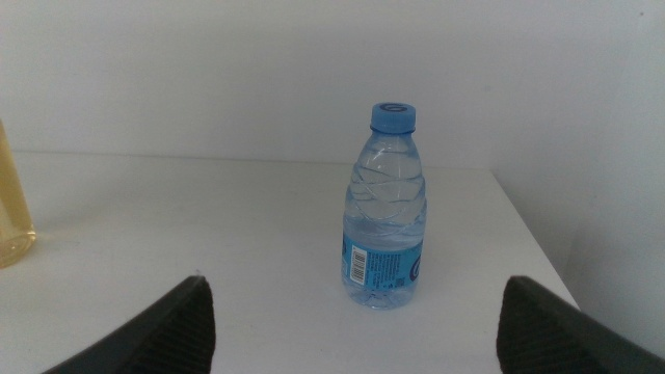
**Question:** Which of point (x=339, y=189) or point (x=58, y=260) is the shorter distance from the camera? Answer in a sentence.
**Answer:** It looks like point (x=58, y=260) is nearer.

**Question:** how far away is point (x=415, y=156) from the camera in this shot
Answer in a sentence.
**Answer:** I'd say 13.7 in.

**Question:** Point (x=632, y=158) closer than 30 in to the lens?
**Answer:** Yes.

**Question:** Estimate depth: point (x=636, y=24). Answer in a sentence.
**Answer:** I'd say 21.4 in.

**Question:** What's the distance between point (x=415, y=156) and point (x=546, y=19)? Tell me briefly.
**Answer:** Best guess: 12.7 in.

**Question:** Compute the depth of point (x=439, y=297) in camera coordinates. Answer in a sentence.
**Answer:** I'd say 15.7 in.

